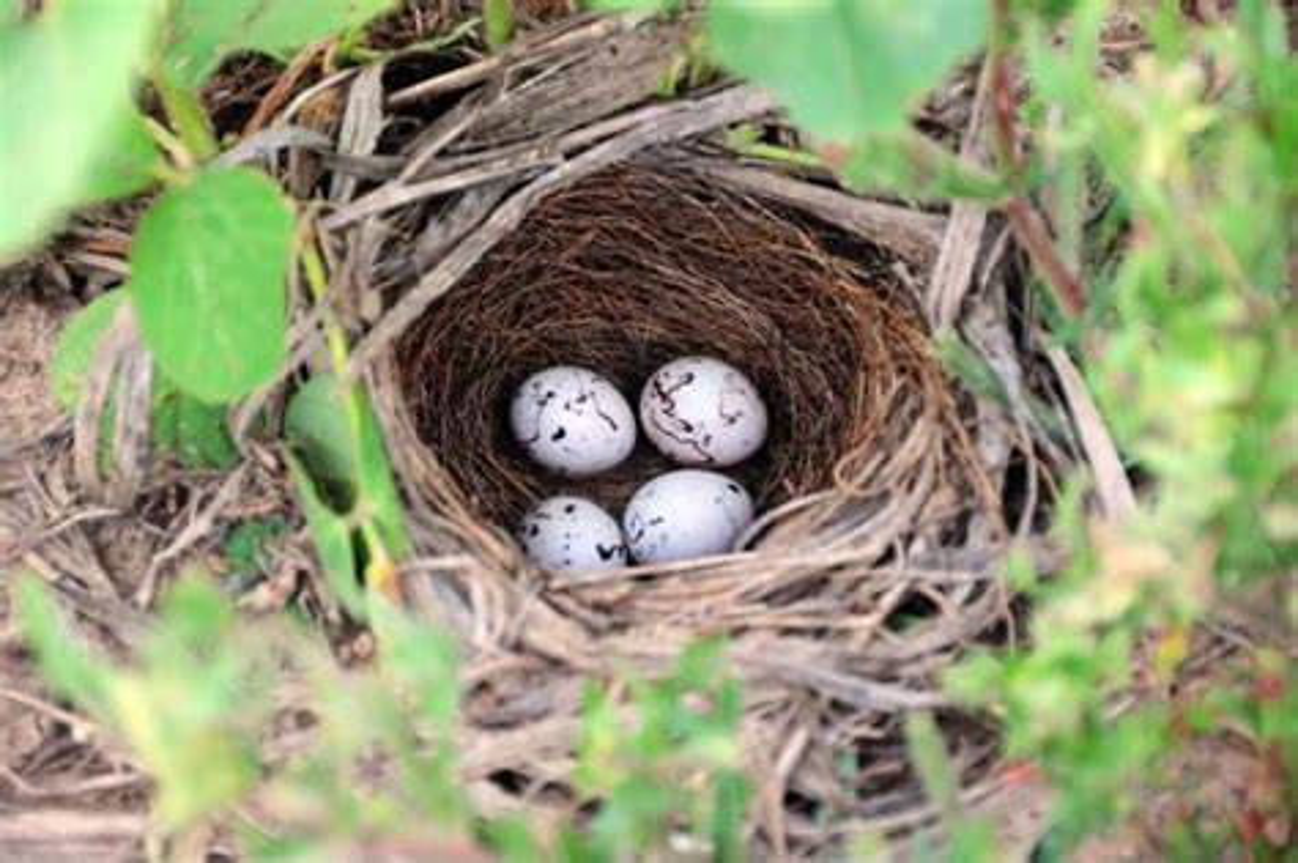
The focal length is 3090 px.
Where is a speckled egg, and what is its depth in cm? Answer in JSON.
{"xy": [685, 516], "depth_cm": 50.9}
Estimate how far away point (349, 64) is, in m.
0.482
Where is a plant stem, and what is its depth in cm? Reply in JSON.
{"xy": [351, 409], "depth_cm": 43.8}
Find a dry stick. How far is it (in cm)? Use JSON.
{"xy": [549, 182], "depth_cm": 46.7}
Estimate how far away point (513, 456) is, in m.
0.547
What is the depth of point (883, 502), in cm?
45.2
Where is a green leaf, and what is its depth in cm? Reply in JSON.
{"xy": [214, 283], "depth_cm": 42.6}
